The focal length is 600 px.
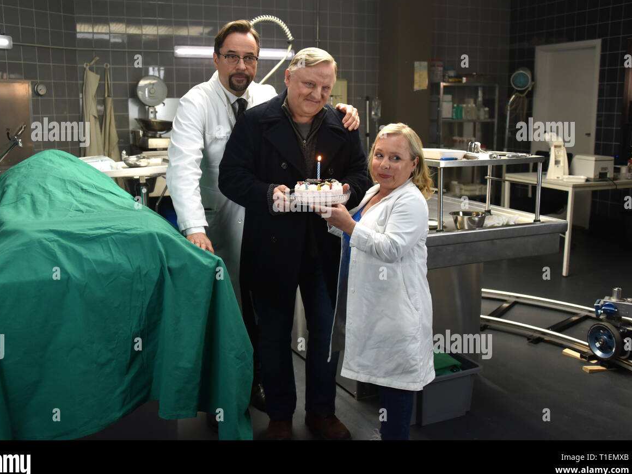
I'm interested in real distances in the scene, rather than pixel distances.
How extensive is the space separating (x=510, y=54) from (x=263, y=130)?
20.7 feet

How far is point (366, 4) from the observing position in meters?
6.78

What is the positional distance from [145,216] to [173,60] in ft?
15.0

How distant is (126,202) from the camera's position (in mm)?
2184

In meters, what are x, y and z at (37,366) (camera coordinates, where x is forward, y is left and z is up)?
(1.47, 0.69, -0.32)

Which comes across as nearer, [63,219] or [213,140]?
[63,219]

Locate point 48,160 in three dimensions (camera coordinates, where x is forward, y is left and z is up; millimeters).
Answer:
(2449, 1108, 318)

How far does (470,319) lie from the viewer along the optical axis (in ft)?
9.29

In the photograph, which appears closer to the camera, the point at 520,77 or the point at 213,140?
the point at 213,140

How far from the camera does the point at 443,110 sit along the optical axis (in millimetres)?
6859

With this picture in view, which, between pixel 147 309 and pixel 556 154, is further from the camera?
pixel 556 154

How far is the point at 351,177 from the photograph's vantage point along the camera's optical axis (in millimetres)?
2173

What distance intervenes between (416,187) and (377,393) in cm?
116

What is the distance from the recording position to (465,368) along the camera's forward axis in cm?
256

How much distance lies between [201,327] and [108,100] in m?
4.47

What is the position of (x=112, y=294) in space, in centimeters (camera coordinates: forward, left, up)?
(156, 54, -15)

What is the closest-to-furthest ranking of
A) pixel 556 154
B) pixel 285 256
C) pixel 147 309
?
pixel 147 309 → pixel 285 256 → pixel 556 154

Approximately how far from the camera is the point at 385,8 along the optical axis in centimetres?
657

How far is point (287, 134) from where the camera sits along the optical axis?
2067mm

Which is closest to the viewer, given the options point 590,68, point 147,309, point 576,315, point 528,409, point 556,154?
point 147,309

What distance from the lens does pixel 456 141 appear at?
7.08 meters

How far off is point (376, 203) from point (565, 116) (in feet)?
18.9

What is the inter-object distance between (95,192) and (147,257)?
71cm
